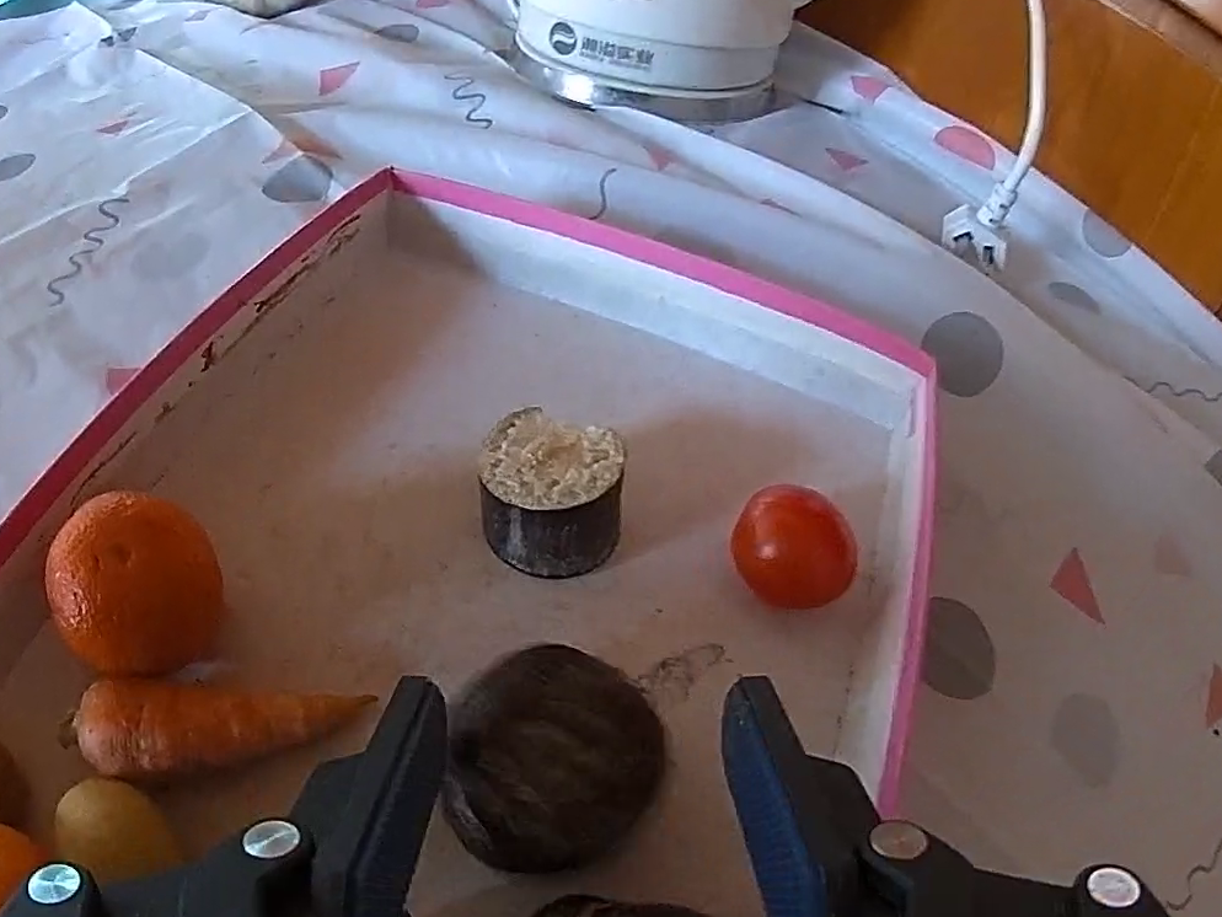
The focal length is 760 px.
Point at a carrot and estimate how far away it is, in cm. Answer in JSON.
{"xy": [144, 730], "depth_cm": 12.1}
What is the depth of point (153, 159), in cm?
28.2
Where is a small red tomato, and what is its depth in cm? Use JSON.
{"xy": [793, 547], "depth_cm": 16.8}
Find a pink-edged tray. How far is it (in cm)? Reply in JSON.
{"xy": [322, 414], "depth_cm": 19.7}
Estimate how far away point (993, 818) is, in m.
0.16
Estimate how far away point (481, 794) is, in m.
0.12
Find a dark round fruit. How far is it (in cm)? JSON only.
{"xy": [553, 741], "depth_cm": 12.9}
